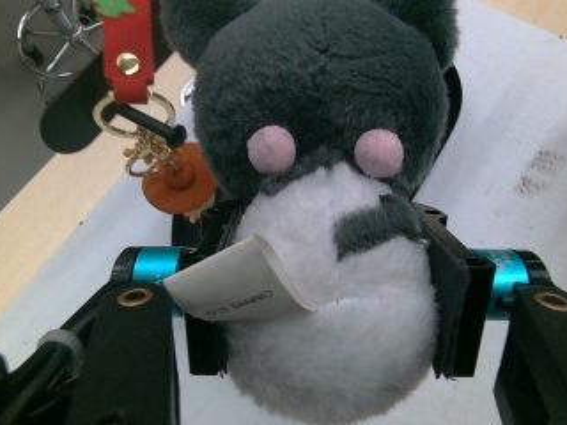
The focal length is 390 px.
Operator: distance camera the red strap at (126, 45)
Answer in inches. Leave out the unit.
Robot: 5.3
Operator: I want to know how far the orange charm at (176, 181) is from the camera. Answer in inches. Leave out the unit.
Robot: 7.4
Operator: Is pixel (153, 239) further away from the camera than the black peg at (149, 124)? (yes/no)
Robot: yes
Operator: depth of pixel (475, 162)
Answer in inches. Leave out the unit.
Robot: 12.8
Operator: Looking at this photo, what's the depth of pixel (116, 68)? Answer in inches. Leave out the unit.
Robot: 5.3
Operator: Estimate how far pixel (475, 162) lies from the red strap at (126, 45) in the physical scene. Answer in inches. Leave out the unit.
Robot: 11.5
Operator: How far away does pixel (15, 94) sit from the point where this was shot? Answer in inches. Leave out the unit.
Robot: 46.1
